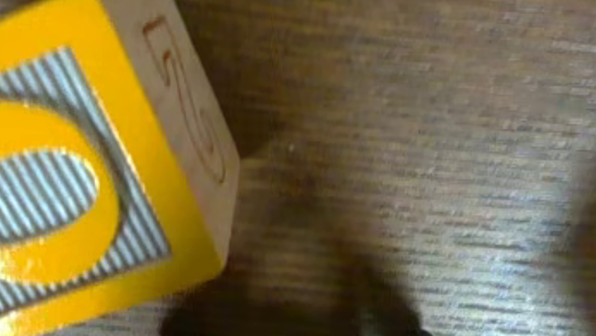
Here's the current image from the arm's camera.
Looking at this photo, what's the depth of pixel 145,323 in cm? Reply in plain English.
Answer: Roughly 9.4 centimeters.
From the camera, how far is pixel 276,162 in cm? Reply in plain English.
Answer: It's 8.5 centimeters away.
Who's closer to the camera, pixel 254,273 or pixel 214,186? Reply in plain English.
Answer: I'd say pixel 214,186.
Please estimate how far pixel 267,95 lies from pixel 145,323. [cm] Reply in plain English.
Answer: About 4.5 centimeters.
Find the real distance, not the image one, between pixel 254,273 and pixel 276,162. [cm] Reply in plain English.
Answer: 2.0 centimeters or so.
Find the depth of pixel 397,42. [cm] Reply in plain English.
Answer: Its depth is about 7.9 centimeters.
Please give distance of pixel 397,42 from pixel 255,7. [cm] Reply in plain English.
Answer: I get 2.0 centimeters.
